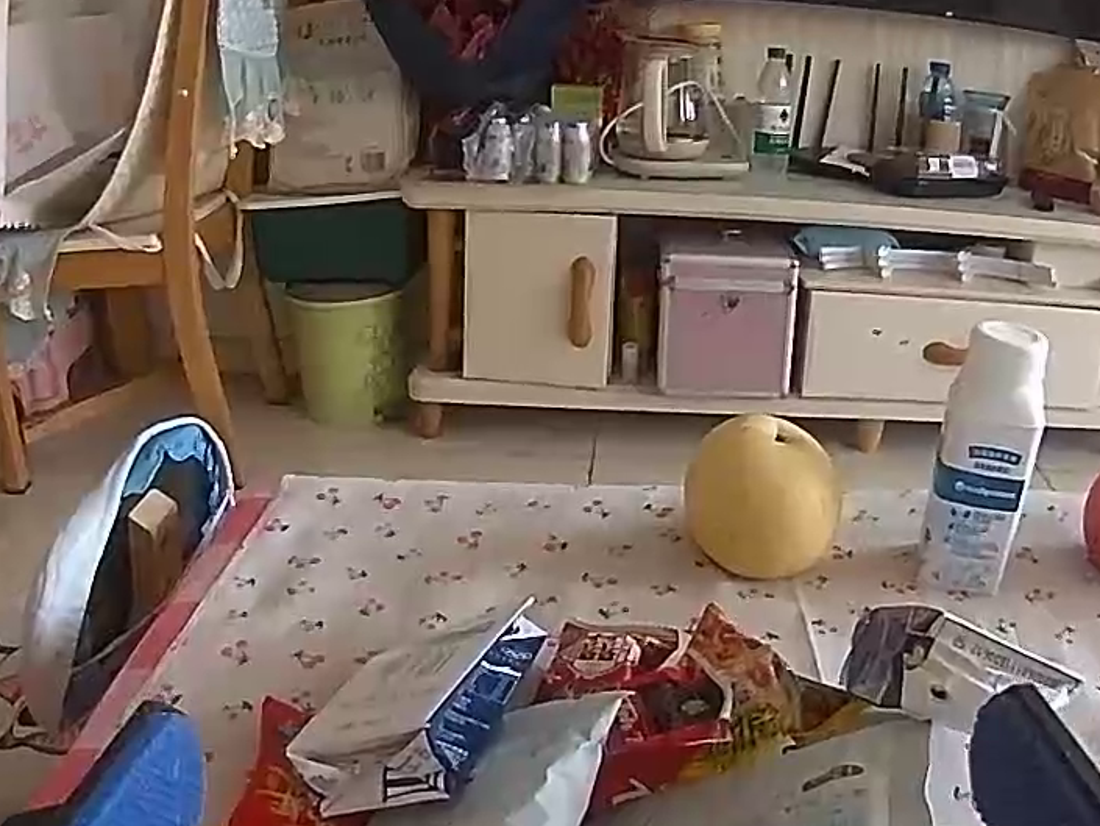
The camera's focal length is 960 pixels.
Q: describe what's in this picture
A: A gripper's view of a table with a flowered cloth, holding snack packets, a round yellow fruit and a plastic bottle, with a chair, a bin and a low cabinet behind it.
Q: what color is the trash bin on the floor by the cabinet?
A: It's light green.
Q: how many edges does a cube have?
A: 12 edges
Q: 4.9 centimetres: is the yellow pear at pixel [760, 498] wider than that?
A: Yes.
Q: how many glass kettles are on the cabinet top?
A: Just one
